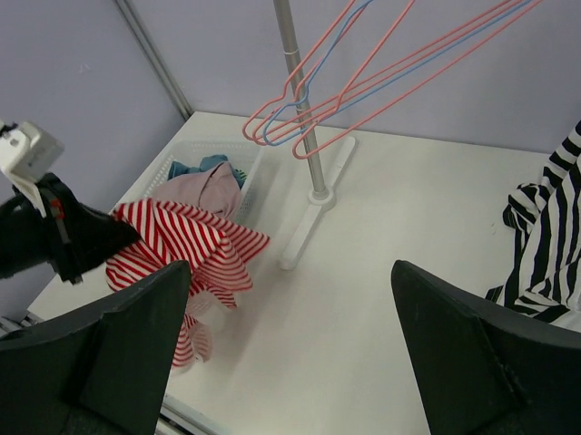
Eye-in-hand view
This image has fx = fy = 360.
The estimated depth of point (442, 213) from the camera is 0.692 m.
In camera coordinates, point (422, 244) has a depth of 0.663 m.
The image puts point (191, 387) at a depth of 0.607 m.
